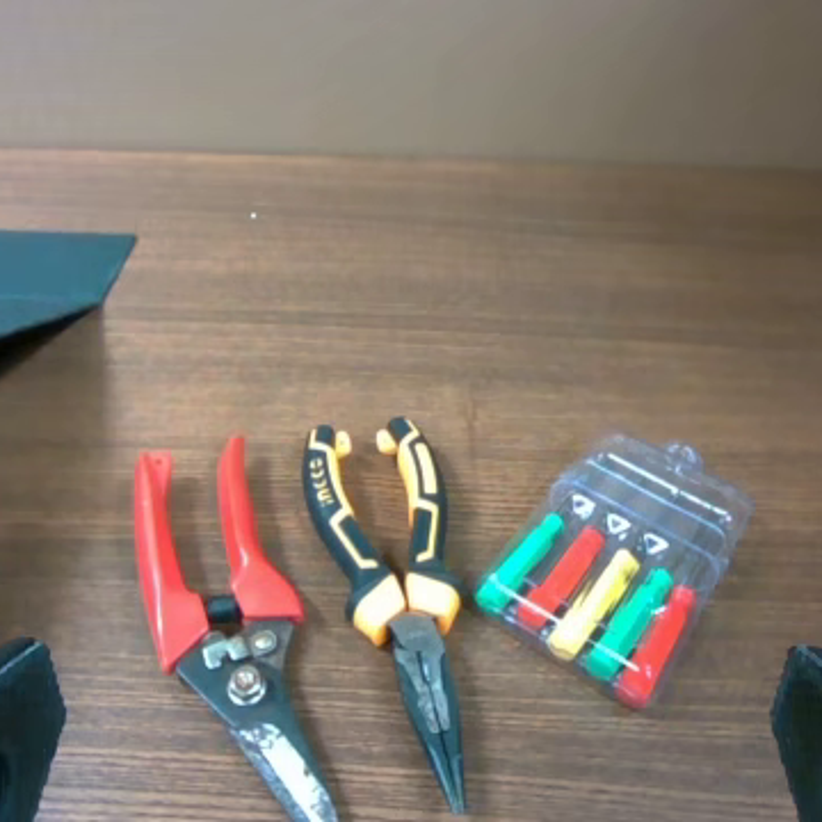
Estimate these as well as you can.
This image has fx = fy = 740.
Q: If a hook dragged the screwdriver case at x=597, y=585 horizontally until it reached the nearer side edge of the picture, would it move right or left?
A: right
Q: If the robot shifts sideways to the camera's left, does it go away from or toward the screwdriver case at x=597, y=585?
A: away from
